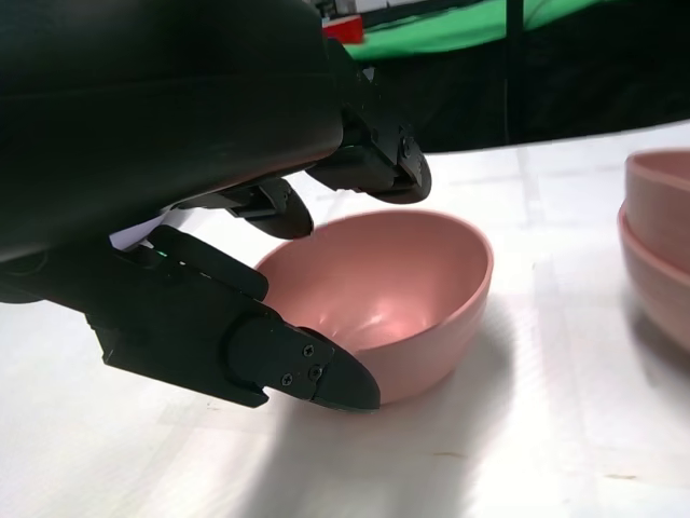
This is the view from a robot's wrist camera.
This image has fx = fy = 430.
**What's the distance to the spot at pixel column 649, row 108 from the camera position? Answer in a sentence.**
The spot at pixel column 649, row 108 appears at a camera distance of 69.9 centimetres.

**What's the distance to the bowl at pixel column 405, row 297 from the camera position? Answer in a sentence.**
The bowl at pixel column 405, row 297 appears at a camera distance of 24.0 centimetres.

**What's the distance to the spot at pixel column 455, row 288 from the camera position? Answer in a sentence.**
The spot at pixel column 455, row 288 appears at a camera distance of 21.7 centimetres.

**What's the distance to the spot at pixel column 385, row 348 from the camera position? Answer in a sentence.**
The spot at pixel column 385, row 348 appears at a camera distance of 15.2 centimetres.

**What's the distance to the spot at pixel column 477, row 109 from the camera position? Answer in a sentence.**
The spot at pixel column 477, row 109 appears at a camera distance of 73.8 centimetres.

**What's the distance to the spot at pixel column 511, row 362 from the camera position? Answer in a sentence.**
The spot at pixel column 511, row 362 appears at a camera distance of 20.8 centimetres.

